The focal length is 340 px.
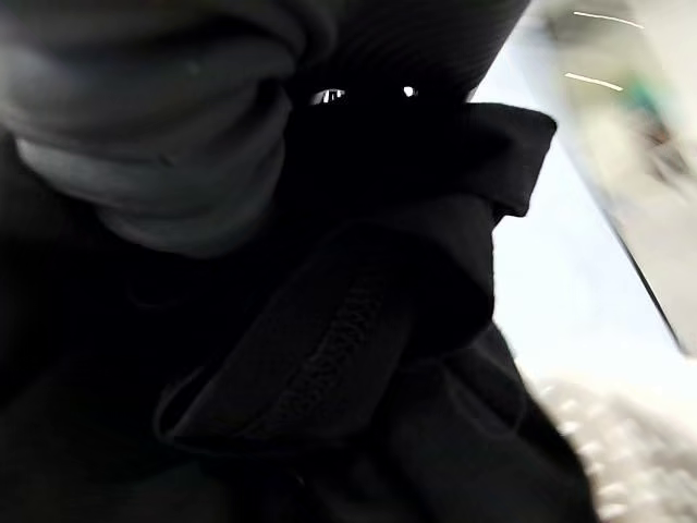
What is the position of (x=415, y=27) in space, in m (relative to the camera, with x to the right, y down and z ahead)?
(0.015, -0.046, 0.063)

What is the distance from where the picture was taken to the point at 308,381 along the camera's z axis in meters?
0.065

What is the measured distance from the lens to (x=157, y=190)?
5.6cm

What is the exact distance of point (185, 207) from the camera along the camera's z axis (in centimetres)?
6.0

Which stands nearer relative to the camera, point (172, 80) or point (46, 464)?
point (172, 80)

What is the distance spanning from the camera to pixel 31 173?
69mm

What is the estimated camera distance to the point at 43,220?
0.065 meters

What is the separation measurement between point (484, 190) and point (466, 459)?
2.37 inches

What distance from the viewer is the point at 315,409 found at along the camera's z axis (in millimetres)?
68

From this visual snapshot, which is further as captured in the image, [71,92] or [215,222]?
[215,222]

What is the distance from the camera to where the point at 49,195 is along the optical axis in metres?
0.063

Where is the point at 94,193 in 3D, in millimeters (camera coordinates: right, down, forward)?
(-38, -14, 56)

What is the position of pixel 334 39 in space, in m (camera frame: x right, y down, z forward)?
(0.000, -0.038, 0.056)

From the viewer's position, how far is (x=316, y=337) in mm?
64

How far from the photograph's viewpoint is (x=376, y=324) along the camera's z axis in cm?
6.7

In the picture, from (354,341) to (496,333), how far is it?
6.4cm

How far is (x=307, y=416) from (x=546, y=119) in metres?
0.087

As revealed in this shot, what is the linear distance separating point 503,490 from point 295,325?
6.4 cm

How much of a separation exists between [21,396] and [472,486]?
0.099 meters

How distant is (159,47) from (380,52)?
4.2cm
